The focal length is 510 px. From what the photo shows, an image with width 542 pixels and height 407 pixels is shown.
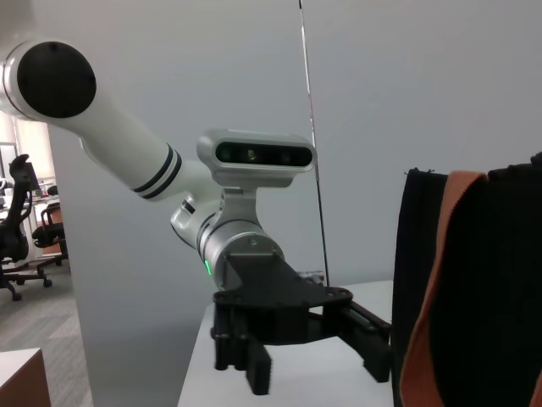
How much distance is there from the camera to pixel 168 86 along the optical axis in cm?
75.0

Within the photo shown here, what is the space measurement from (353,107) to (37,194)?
362.7 cm

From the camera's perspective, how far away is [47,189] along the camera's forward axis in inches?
155.94

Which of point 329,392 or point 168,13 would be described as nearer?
point 329,392

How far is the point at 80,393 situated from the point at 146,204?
1.226 meters

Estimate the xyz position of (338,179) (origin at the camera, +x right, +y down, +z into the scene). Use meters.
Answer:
(0.093, -0.039, 0.777)

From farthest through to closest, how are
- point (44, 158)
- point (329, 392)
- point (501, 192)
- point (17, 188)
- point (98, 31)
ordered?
point (44, 158)
point (17, 188)
point (98, 31)
point (329, 392)
point (501, 192)

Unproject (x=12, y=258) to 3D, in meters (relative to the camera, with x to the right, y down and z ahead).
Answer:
(-1.659, 0.334, 3.251)

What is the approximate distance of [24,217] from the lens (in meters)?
3.428

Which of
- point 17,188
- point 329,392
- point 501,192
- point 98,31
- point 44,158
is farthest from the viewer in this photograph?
point 44,158

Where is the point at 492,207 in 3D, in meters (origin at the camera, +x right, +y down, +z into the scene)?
(0.127, 0.001, 0.305)

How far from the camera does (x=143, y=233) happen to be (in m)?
0.780

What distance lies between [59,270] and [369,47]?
3.332 metres

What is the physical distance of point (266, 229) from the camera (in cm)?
78.0

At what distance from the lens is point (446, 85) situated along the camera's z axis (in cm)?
76.7

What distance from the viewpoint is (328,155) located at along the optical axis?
30.34 inches

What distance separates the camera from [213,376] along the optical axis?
0.550 meters

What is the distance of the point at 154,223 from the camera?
0.778 metres

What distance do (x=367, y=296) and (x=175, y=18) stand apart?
0.483m

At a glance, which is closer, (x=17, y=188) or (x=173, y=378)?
(x=173, y=378)

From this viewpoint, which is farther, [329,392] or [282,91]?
[282,91]

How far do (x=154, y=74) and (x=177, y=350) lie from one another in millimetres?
422

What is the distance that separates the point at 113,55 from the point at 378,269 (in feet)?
1.657
